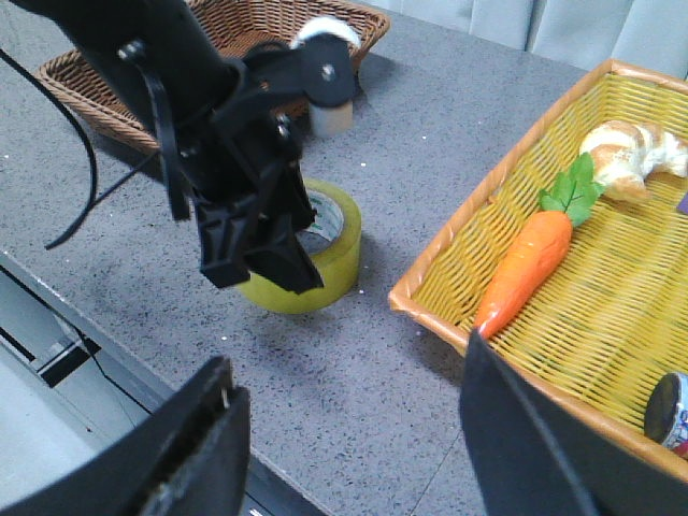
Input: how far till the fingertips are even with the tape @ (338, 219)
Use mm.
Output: 315 mm
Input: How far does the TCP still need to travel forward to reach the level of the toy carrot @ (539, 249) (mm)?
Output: 284 mm
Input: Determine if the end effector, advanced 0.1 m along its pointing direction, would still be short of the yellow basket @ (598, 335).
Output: yep
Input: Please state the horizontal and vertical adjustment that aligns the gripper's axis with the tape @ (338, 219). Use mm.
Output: 8 mm to the left; 61 mm down
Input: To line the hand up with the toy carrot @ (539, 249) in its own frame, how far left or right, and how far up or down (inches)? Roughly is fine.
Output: 6 in to the right; 3 in down
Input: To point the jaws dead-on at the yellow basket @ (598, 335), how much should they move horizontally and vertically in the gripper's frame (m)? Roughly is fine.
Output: 0.18 m to the right; 0.13 m down
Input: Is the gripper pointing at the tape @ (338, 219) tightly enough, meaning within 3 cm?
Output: nope
